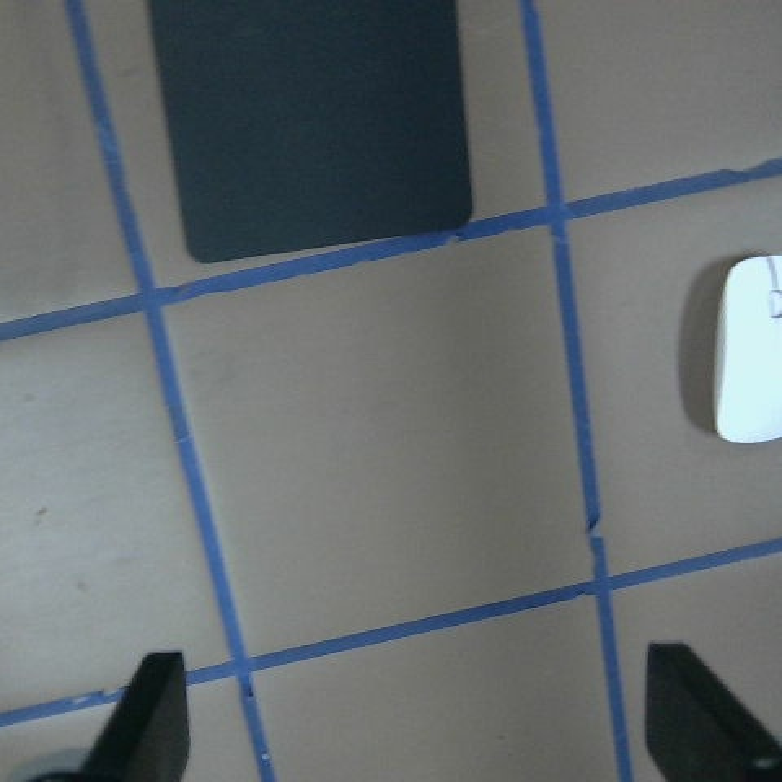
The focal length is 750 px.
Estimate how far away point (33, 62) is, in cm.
40.0
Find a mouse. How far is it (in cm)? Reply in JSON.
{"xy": [769, 318], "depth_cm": 43.7}
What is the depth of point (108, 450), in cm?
45.0
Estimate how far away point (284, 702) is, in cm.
49.5
